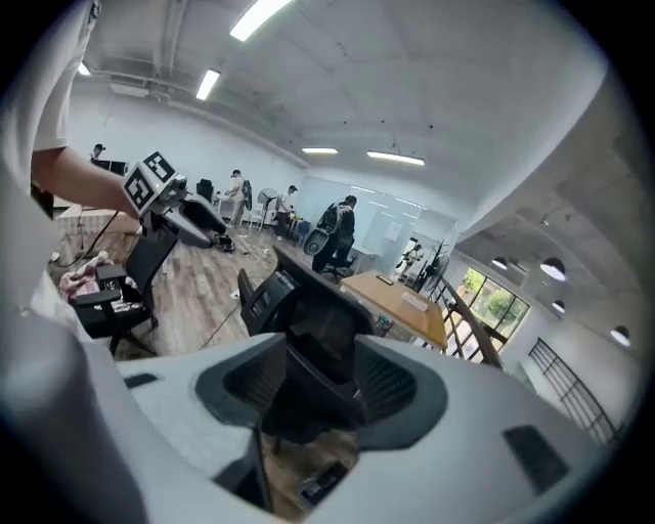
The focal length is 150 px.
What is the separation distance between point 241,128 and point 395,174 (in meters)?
4.203

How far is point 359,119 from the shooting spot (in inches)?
100.96

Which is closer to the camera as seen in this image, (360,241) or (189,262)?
(189,262)

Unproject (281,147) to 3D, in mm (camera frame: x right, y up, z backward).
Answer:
(-1263, 3357, -3940)

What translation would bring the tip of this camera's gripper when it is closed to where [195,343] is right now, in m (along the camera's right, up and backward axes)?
(-0.992, -0.599, -0.802)

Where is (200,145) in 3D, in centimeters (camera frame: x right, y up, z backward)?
(-317.1, 292.0, -275.0)

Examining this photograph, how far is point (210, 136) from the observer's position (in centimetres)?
280.6

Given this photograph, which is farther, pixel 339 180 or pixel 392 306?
pixel 339 180

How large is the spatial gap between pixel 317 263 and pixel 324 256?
0.183 meters

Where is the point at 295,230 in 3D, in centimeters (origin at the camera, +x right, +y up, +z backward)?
(-85.2, 85.8, -444.7)

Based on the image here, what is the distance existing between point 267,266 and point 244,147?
367.8 centimetres

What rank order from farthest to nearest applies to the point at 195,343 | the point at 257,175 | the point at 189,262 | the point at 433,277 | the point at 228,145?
the point at 257,175
the point at 228,145
the point at 433,277
the point at 189,262
the point at 195,343

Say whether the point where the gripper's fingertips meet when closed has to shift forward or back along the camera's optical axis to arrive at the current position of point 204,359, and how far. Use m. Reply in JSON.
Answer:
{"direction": "back", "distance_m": 0.059}

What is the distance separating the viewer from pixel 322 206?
4548mm

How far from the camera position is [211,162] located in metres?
3.119

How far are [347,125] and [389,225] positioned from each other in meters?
2.622

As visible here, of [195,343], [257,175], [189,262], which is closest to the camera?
[195,343]

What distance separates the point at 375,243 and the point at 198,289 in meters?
3.687

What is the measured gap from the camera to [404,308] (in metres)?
1.165

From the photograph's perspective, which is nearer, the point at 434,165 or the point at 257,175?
the point at 434,165

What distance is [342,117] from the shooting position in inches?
105.32

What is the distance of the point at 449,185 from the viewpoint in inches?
109.51

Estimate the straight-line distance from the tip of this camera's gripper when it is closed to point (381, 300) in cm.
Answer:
119.1

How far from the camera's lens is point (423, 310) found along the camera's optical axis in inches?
48.56

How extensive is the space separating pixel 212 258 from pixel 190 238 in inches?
96.01

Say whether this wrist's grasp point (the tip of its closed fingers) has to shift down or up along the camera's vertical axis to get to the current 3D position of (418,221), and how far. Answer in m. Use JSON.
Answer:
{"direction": "up", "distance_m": 1.000}

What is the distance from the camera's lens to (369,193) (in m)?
3.805
